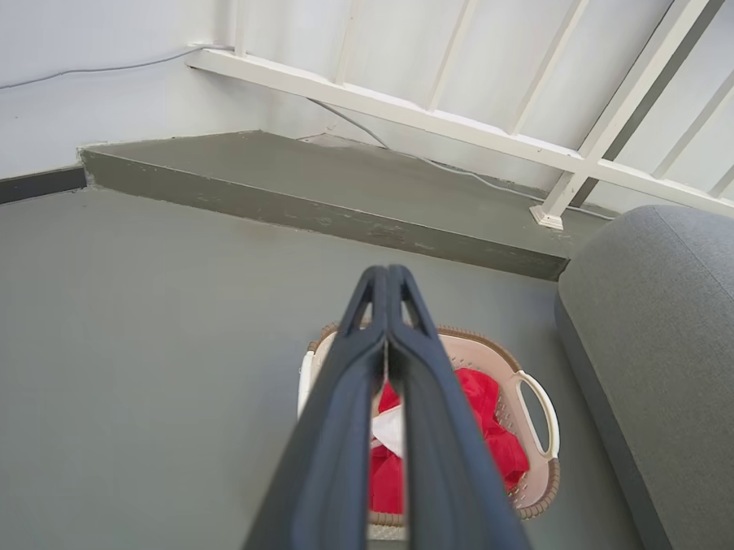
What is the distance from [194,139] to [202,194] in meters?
0.15

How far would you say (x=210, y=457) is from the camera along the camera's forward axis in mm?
485

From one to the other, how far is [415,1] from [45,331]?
926mm

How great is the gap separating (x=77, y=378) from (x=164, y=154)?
43.9cm

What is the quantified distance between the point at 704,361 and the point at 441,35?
82.2cm

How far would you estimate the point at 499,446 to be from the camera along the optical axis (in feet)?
1.53

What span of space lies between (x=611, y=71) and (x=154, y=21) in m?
1.01

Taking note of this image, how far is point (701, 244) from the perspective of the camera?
0.53 m

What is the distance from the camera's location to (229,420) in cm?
52.0

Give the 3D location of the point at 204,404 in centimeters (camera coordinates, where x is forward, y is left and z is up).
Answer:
(52.5, 21.2, -16.9)

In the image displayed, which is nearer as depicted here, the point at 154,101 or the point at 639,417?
the point at 639,417

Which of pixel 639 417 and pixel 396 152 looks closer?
pixel 639 417

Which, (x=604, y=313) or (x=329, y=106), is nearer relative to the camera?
(x=604, y=313)

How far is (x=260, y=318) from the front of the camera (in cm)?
64.3

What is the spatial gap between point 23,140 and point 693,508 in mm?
1049

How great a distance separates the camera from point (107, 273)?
2.032 ft

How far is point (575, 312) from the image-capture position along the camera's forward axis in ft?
2.23

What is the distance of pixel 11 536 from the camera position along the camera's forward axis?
0.38 metres

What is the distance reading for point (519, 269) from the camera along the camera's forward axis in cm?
91.3

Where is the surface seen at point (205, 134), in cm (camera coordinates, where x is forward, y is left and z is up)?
(84.0, 34.8, 30.4)

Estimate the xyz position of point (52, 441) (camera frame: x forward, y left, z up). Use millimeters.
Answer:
(447, 356, -189)

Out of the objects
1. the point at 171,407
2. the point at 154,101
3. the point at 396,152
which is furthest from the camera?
the point at 396,152

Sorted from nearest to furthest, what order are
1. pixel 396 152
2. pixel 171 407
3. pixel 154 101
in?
pixel 171 407 < pixel 154 101 < pixel 396 152
